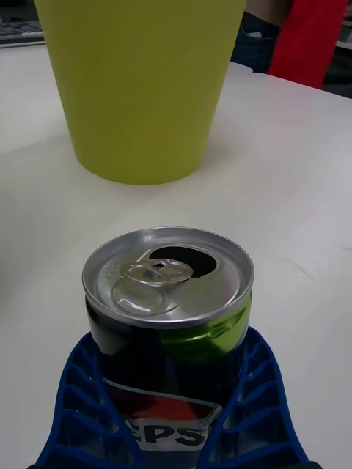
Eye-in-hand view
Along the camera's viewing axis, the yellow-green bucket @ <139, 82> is 230 mm out.
